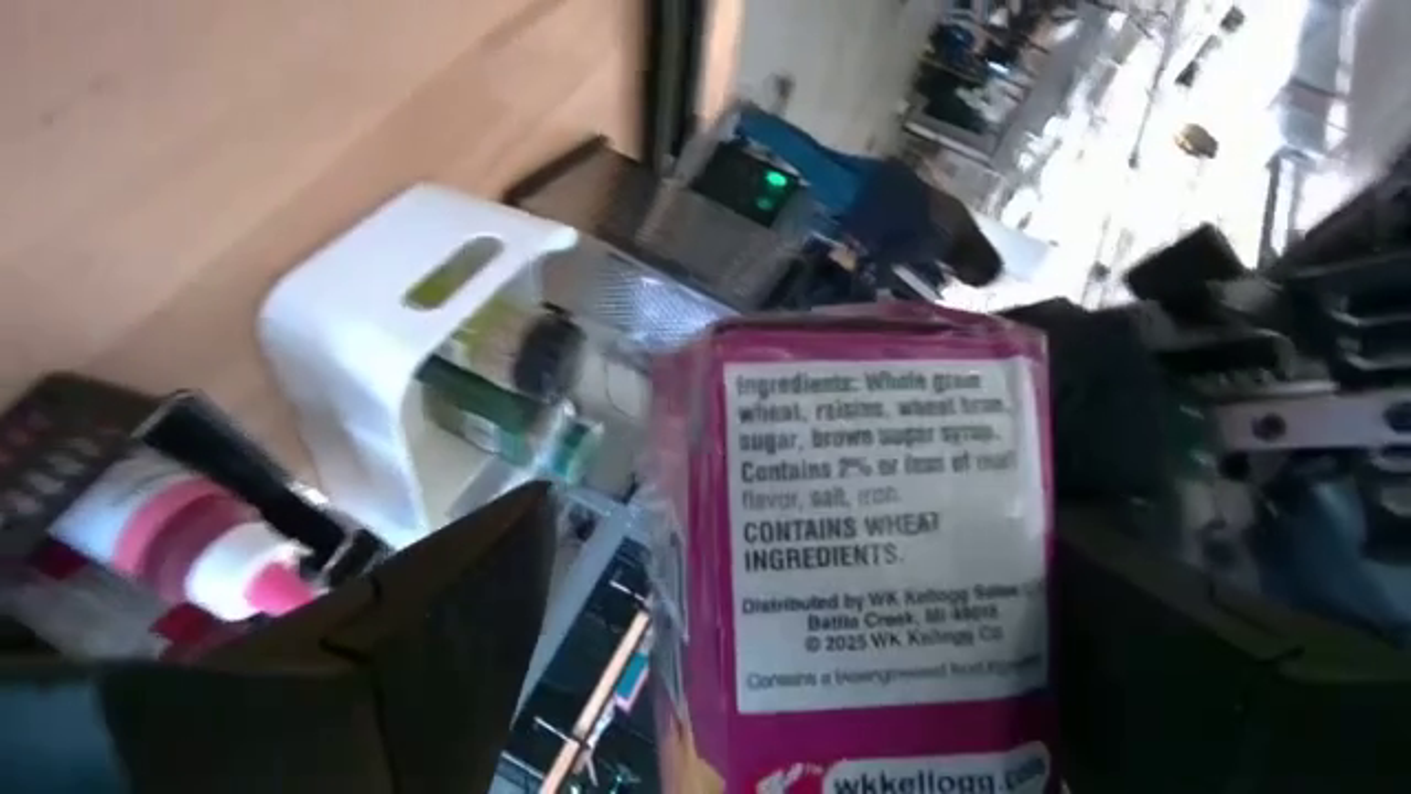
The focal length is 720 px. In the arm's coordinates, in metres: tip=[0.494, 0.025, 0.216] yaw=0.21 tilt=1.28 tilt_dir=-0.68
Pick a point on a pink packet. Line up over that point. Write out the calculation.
Pink packet: at (849, 488)
Where the gripper would land: left of the image
Error right in the image ≈ -0.002 m
Error up in the image ≈ 0.034 m
Image right, in the arm's axes = (cos(yaw), sin(yaw)) = (cos(0.21), sin(0.21)) = (0.978, 0.208)
Image up, in the arm's axes = (-sin(yaw), cos(yaw)) = (-0.208, 0.978)
Move = error right × image right + error up × image up = -0.002 × (0.978, 0.208) + 0.034 × (-0.208, 0.978) = (-0.009, 0.033) m
New position = tip + move = (0.494, 0.025) + (-0.009, 0.033) = (0.485, 0.058) m
Length of the move = √((-0.009)² + 0.033²) = 0.034 m
Lined up before moving (within 0.02 m)? 0.034 ≥ 0.02, so no
